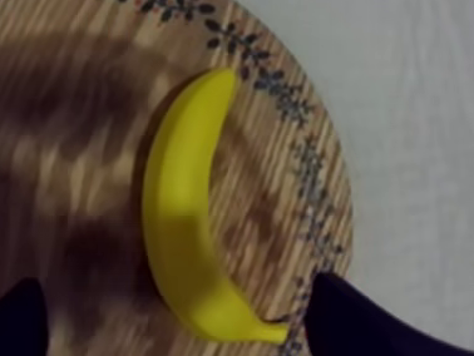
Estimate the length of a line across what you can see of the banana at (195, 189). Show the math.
Actual size ~ 14.1 cm
Edge pixels: (177, 98), (227, 340)
Size in the image = sqrt((227 - 177)**2 + (340 - 98)**2) = 247 px
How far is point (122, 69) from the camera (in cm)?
28.2
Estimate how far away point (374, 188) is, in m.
0.302
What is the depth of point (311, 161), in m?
0.290
